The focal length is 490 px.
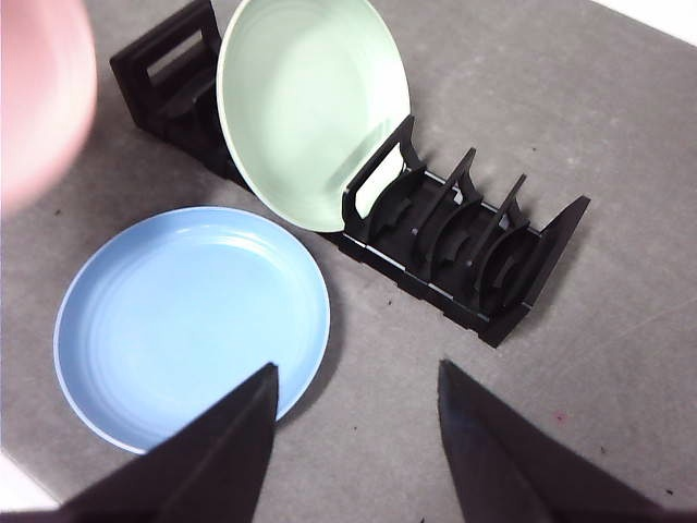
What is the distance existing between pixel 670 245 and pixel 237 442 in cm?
50.3

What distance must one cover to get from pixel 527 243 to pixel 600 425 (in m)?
0.157

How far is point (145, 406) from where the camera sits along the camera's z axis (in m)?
0.355

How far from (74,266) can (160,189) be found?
100 mm

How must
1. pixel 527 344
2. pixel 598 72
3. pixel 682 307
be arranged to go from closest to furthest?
pixel 527 344 → pixel 682 307 → pixel 598 72

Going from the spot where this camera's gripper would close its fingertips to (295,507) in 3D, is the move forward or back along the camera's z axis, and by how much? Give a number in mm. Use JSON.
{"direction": "forward", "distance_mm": 216}

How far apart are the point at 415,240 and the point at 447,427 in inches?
10.52

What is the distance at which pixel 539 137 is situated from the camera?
0.529 metres

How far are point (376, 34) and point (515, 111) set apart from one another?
199mm

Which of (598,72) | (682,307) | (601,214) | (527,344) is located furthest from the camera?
(598,72)

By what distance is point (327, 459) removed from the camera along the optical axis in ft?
1.168

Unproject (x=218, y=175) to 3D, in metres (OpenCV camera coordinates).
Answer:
(-0.133, -0.081, 0.471)

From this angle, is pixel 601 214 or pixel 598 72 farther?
pixel 598 72

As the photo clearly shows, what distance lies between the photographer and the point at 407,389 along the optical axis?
15.20 inches

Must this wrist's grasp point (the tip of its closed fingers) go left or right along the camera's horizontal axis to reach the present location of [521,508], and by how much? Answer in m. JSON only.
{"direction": "right", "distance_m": 0.023}

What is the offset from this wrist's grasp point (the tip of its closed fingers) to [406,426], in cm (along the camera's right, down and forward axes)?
(3.6, 9.6, 24.9)

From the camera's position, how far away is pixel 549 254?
1.194 ft

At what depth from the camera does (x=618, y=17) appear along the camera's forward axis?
25.41 inches

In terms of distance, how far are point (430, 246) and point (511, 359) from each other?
0.114 m

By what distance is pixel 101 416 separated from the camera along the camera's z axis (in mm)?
341

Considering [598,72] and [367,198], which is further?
[598,72]

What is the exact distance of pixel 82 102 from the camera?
1.012 feet

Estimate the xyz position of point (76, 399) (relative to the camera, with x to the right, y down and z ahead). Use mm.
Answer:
(-193, 96, 339)

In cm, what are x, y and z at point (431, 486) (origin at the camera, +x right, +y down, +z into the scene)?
(5.3, 16.2, 35.3)

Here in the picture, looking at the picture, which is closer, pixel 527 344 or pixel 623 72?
pixel 527 344

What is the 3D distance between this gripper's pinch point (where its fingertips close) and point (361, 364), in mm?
275

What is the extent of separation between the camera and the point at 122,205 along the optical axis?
1.464 ft
